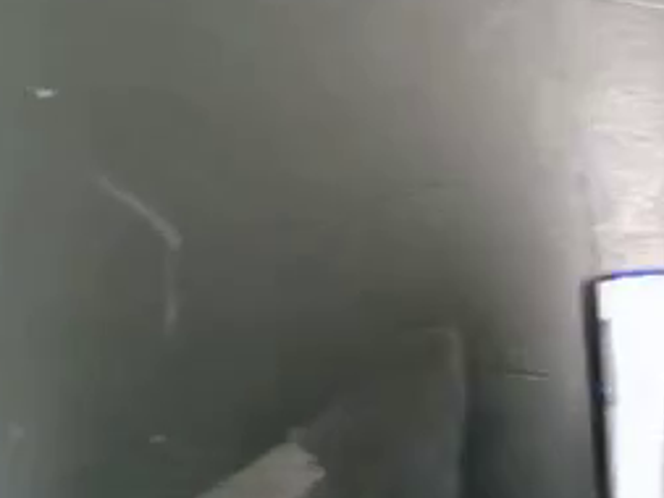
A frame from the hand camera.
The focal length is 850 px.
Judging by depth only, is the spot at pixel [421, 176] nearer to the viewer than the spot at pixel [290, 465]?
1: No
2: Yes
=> 1: No
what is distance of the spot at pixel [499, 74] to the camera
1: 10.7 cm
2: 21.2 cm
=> 1: 10.7 cm
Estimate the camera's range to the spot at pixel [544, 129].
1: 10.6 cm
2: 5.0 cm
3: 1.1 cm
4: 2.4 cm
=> 1: 10.6 cm
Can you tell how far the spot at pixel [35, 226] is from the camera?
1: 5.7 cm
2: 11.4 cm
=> 2: 11.4 cm
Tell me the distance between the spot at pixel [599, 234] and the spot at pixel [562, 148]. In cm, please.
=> 1.2 cm.
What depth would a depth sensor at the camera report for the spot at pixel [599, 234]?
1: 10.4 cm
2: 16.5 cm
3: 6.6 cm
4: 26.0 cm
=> 1: 10.4 cm
